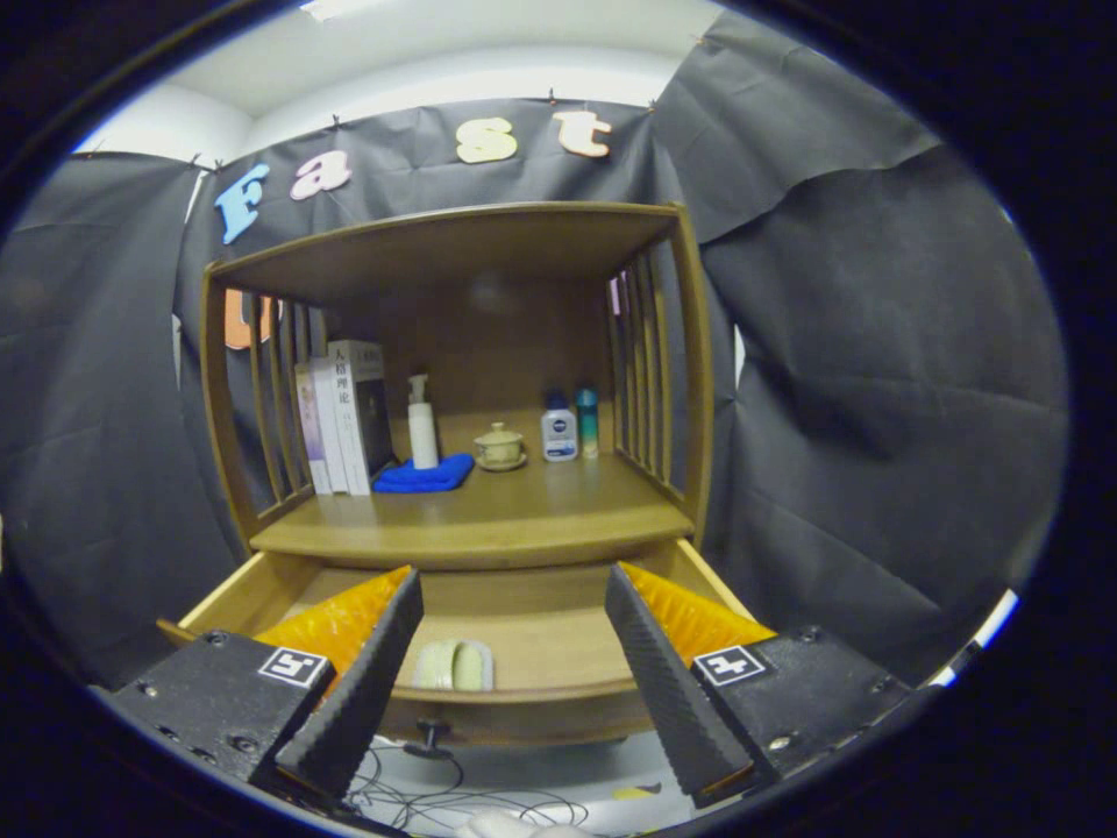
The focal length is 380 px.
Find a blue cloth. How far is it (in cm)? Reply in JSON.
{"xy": [403, 481], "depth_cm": 56.6}
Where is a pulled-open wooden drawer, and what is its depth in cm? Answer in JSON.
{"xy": [559, 653], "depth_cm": 32.0}
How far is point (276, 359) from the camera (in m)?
0.472
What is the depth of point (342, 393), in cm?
52.4
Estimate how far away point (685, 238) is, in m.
0.304
